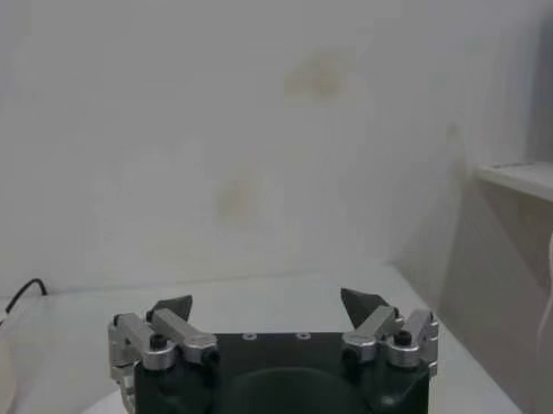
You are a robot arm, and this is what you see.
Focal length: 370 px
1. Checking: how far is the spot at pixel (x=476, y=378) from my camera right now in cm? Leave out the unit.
38.5
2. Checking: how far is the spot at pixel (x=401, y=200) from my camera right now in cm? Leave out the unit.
62.4
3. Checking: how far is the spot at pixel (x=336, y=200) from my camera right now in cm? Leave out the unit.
61.6
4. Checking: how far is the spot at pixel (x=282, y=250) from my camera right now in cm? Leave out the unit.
63.3
